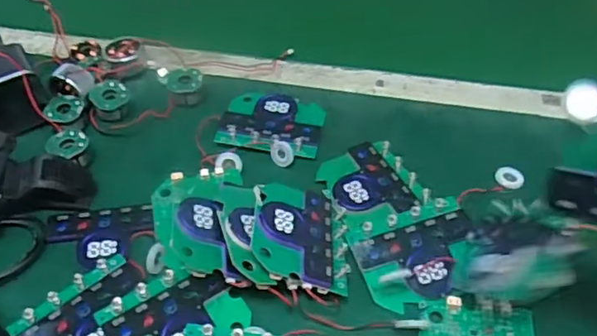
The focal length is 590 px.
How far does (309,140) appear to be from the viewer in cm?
47.5

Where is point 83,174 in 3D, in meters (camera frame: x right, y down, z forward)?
(-0.164, 0.005, 0.447)

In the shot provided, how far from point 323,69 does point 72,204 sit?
0.25m

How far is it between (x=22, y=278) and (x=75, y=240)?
0.04m

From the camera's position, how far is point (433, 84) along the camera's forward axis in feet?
1.74

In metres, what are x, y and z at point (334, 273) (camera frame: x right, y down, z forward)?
(0.023, 0.068, 0.383)

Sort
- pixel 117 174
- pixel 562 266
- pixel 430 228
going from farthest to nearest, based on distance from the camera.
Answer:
pixel 117 174
pixel 430 228
pixel 562 266

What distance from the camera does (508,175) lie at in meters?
0.45

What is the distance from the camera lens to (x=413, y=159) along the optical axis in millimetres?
467

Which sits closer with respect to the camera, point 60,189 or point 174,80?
point 60,189

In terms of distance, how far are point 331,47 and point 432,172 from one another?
701mm

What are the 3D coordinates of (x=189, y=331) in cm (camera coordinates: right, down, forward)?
(-6.6, 9.9, 35.3)

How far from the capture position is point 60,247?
1.338ft

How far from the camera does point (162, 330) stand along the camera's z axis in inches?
14.01

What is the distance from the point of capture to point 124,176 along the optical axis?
0.46 m

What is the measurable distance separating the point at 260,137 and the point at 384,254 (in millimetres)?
143

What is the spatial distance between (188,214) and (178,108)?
0.15m

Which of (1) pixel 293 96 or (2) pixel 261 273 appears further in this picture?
(1) pixel 293 96

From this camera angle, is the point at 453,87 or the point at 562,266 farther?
the point at 453,87

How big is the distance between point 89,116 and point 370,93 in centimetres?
24.2

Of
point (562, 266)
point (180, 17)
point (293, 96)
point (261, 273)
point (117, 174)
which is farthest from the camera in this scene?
point (180, 17)

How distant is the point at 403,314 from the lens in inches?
14.89

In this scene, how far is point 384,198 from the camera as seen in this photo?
431mm
